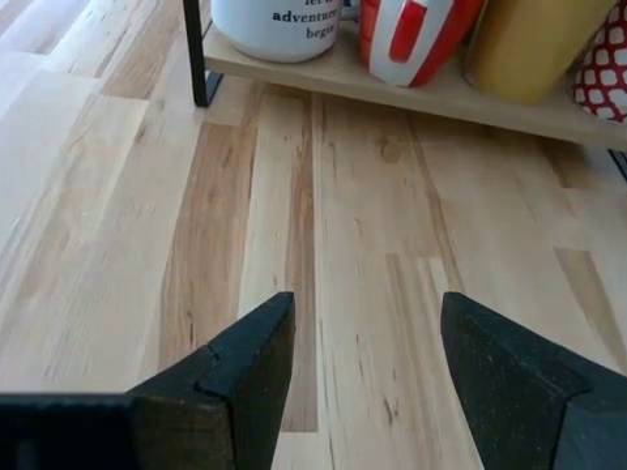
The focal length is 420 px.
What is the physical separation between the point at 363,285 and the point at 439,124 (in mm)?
205

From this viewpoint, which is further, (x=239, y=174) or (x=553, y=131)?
(x=553, y=131)

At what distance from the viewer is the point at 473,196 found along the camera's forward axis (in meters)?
0.333

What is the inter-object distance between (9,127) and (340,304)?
0.262m

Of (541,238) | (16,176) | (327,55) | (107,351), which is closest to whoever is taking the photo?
(107,351)

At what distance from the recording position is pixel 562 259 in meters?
0.305

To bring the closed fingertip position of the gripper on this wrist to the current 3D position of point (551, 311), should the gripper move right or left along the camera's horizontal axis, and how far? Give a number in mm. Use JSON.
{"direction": "right", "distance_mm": 143}

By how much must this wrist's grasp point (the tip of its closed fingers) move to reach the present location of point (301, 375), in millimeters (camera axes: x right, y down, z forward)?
(-22, 54, 114)

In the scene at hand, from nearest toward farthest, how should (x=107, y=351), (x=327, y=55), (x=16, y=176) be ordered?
(x=107, y=351) → (x=16, y=176) → (x=327, y=55)

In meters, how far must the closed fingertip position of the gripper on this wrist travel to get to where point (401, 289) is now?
0.164

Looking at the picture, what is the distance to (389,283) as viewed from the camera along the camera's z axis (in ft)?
0.880

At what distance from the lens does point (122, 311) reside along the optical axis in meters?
0.231

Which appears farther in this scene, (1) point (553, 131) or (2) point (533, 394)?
(1) point (553, 131)

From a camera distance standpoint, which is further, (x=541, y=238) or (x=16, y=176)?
(x=541, y=238)

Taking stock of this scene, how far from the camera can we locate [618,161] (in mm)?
394

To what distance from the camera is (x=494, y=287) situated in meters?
0.278

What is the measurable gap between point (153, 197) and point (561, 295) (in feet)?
0.933

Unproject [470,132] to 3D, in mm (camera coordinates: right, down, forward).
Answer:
(149, -97, 392)

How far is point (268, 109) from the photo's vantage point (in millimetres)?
365

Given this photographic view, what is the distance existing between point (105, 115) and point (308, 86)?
0.156 meters

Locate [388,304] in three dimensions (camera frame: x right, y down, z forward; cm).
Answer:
(4.6, 4.3, 25.8)

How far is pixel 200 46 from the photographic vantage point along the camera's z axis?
0.316m

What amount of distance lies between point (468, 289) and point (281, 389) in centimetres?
21.5

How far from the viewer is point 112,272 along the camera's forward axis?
0.245m

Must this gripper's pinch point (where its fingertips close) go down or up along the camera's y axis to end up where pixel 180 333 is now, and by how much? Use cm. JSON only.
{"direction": "down", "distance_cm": 3.2}

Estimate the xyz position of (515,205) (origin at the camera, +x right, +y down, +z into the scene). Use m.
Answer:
(0.164, -0.024, 0.334)
